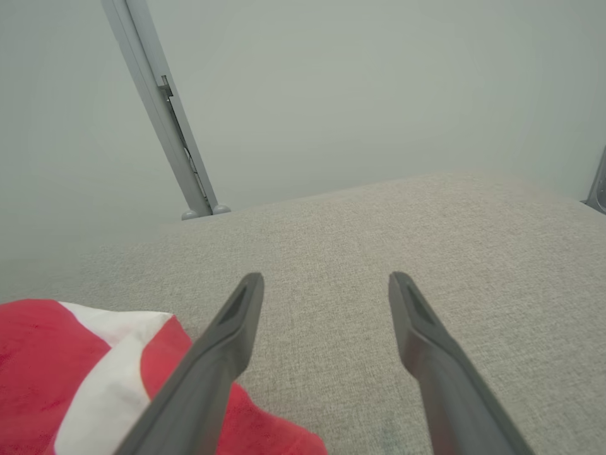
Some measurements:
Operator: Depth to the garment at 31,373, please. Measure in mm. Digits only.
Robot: 175
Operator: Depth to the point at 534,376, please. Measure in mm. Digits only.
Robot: 146
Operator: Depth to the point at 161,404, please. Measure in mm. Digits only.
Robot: 59
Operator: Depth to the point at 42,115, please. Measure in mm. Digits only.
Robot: 605
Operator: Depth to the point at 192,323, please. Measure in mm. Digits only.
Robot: 216
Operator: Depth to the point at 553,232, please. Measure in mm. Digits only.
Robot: 246
